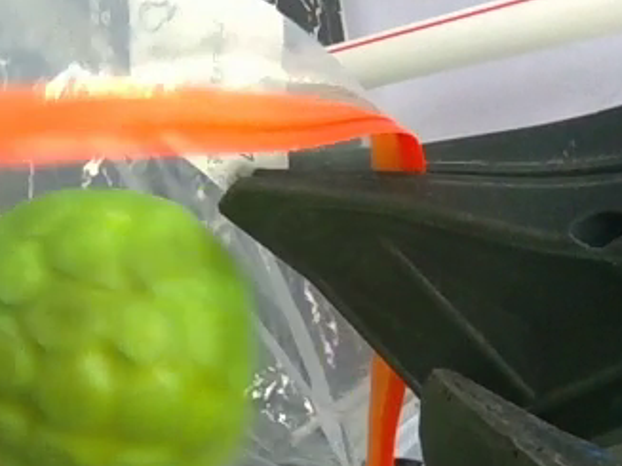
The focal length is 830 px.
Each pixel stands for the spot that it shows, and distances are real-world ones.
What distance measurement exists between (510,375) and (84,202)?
0.316ft

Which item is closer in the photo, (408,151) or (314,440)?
(408,151)

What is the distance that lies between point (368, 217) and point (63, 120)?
6.4cm

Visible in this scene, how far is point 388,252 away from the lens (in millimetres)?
176

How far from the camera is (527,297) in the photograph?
0.169m

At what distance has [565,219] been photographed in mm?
157

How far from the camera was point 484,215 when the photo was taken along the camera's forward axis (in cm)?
16.2

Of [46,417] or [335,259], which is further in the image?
[335,259]

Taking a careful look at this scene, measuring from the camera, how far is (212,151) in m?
0.160

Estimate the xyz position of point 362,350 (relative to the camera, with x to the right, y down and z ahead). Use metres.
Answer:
(0.012, 0.030, 0.210)

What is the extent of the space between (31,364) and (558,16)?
283mm

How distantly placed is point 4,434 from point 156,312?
3.8 cm

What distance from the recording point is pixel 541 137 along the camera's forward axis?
0.575 feet

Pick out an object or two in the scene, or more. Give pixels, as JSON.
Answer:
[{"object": "red-orange zipper", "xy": [54, 120]}]

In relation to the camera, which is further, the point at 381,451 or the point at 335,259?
the point at 381,451

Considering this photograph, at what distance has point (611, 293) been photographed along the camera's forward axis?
16.1 centimetres

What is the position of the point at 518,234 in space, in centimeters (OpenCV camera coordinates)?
(3.8, 0.1, 15.8)

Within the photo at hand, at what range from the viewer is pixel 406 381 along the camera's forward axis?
0.196 metres
